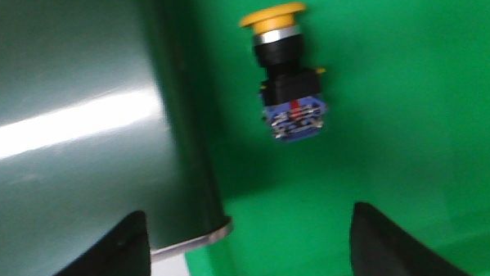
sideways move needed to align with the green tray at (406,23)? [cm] 9.8 centimetres to the right
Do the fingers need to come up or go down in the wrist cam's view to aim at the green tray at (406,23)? up
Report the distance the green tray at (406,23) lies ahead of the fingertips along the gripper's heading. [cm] 16.9 centimetres
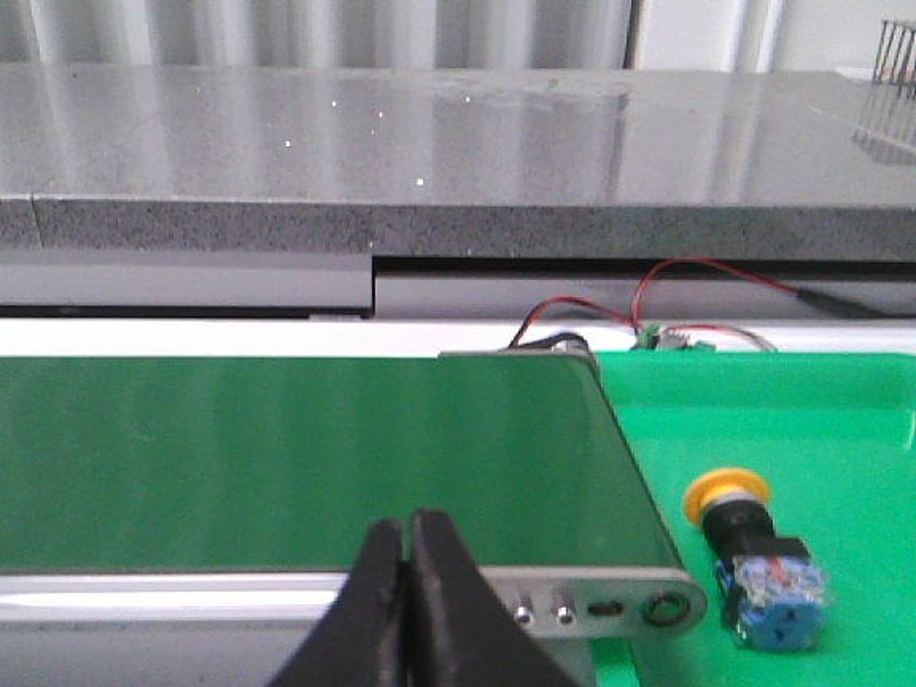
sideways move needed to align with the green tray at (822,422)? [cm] 24.0 centimetres to the right
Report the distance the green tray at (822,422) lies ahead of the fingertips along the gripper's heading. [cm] 32.4 centimetres
